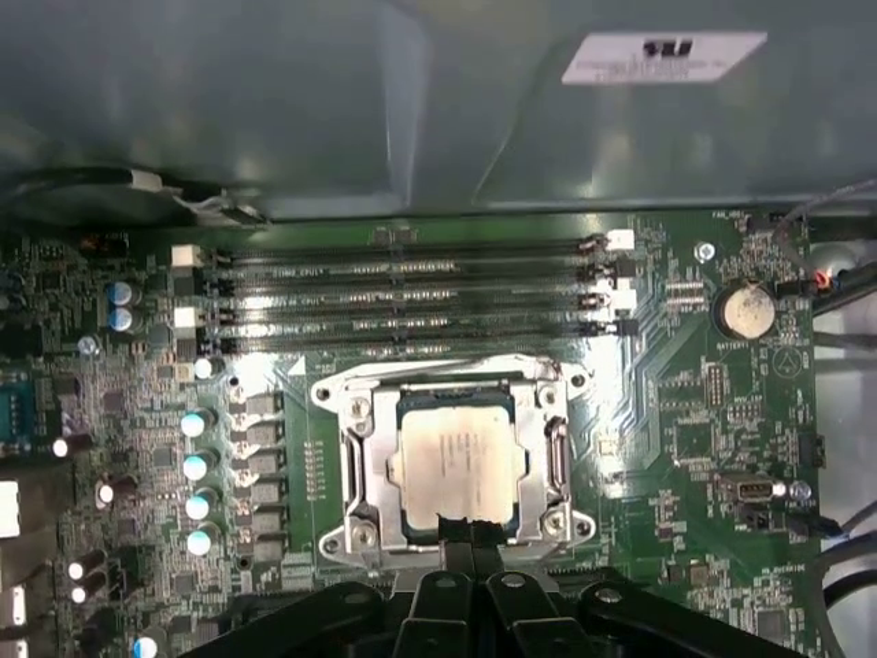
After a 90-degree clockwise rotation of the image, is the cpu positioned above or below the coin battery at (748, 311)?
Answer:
above
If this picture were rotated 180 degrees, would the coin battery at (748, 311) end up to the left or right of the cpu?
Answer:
left
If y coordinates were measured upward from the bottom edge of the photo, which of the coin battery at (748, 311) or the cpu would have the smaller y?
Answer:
the cpu
